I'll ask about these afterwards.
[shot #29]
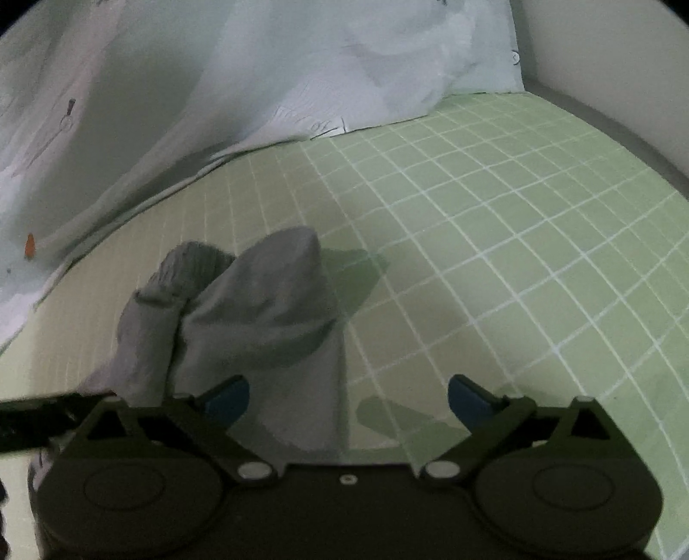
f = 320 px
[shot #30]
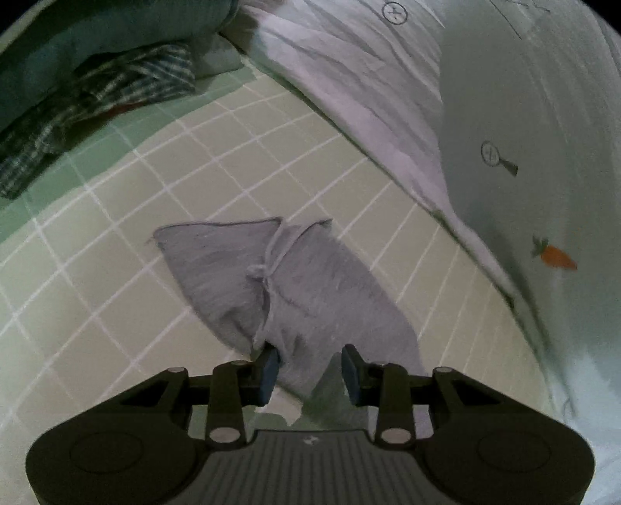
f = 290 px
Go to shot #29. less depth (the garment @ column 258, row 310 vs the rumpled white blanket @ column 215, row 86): The garment
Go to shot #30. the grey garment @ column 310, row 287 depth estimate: 19.6 cm
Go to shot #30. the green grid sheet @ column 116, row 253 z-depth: 15.1 cm
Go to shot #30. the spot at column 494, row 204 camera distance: 26.6 cm
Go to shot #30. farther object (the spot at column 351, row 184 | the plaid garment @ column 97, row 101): The spot at column 351, row 184
